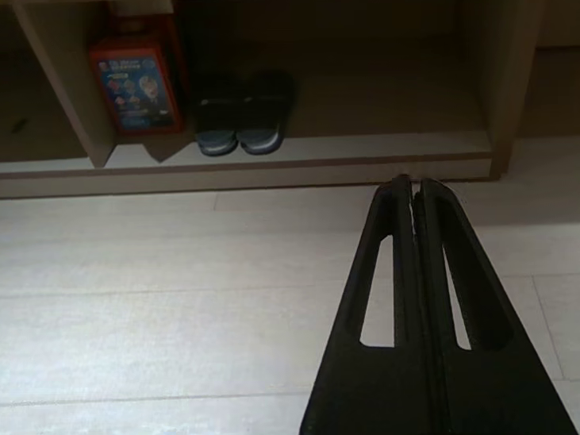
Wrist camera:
In this image, is point (x=186, y=31) over 62 centimetres away from the camera? Yes or no? -> yes
I'm trying to tell which is farther from the camera, point (x=6, y=429) or point (x=90, y=260). -> point (x=90, y=260)
Depth of point (x=240, y=397) from the viewer? -> 79.4 centimetres
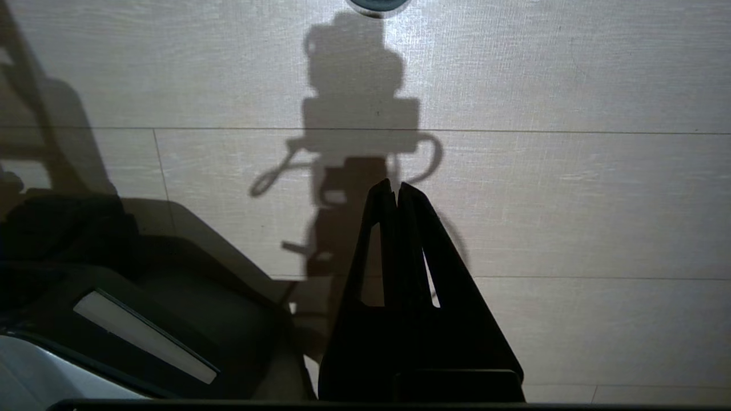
In this image, is point (x=102, y=45) over 70 centimetres away from the camera? Yes or no? -> no
I'm trying to tell which is farther from the camera, point (x=686, y=243) or point (x=95, y=97). -> point (x=686, y=243)
Depth of point (x=570, y=131) from the viewer? -> 41.1 centimetres
